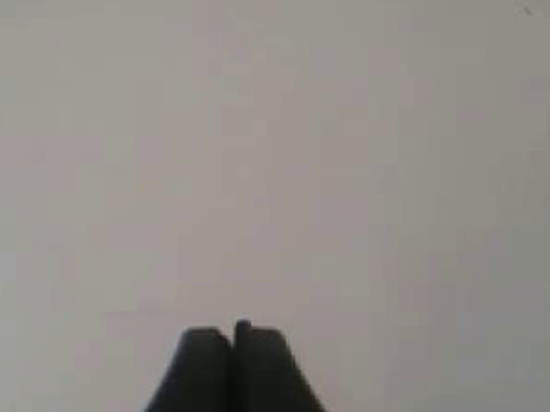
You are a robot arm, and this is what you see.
the depth at the surface at (206,365) in millimetres? Roughly is fine.
Along the camera's viewing axis, the surface at (206,365) is 104 mm out.
For this image, is the surface at (143,314) less than 400 mm away from the camera? Write 1 for yes and 0 for no.
1
The surface at (96,350) or the surface at (266,108), farther from camera?
Of the pair the surface at (96,350) and the surface at (266,108), the one farther out is the surface at (266,108).
Is the surface at (165,198) nearer to the point the photo was taken from than the surface at (120,390)? Write 1 for yes and 0 for no.
0
So how far away from us is the surface at (484,374) in this picture in millimetres? Roughly is fine.
The range from the camera to the surface at (484,374) is 270 mm.
I'm wondering how far the surface at (143,314) is from the surface at (165,198). Answer in millimetres. Roughly is fine.
A string stretched from the surface at (165,198) to the surface at (143,314) would measure 52 mm.
Let me check the distance from the surface at (206,365) to the surface at (484,374). Answer in millimetres. Roughly is fine.
The distance from the surface at (206,365) to the surface at (484,374) is 182 mm.
